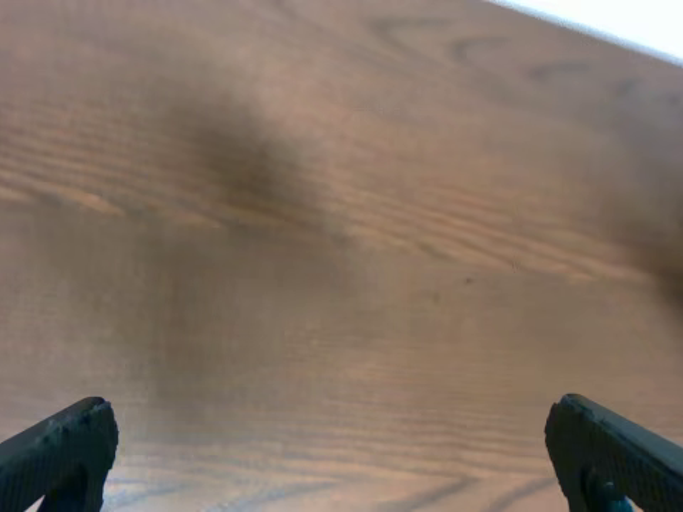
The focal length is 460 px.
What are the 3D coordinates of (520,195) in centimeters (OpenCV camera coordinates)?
(17.9, -6.1, 46.8)

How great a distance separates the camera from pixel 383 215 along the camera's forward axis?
40.8cm

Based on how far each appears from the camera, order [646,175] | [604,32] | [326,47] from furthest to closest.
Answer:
[604,32], [646,175], [326,47]

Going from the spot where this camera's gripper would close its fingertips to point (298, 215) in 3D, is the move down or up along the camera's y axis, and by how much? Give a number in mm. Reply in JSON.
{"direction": "up", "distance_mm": 67}

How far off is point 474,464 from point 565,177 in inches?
12.31

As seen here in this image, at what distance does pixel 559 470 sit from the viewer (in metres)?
0.092

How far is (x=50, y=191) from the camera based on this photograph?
32.3cm

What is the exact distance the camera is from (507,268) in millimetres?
435

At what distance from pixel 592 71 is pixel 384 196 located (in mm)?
357

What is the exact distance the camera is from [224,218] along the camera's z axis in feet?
1.177

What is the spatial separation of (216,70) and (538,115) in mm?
346

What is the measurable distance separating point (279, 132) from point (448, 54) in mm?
224

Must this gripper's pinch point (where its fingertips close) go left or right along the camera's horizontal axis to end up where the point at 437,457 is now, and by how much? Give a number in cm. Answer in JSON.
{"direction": "right", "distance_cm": 7.7}

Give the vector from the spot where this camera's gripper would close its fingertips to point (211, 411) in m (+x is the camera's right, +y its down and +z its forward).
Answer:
(-0.087, 0.073, 0.219)

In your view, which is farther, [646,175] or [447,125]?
[646,175]

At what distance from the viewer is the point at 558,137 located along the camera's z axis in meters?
0.513

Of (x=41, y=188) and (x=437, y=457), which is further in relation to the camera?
(x=437, y=457)

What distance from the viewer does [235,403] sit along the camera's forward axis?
32.1 centimetres

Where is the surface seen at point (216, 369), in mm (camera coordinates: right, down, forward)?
(-88, 80, 324)

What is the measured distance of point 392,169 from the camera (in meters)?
0.425

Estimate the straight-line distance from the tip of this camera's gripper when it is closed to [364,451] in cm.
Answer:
26.9

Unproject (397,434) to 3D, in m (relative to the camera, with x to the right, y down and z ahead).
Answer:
(0.043, 0.136, 0.352)

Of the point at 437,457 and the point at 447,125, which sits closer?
the point at 437,457

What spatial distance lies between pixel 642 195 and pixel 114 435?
594mm

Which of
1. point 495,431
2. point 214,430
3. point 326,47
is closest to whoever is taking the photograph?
point 214,430

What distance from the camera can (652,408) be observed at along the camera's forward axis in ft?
1.448

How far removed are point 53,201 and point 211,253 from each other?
0.115 meters
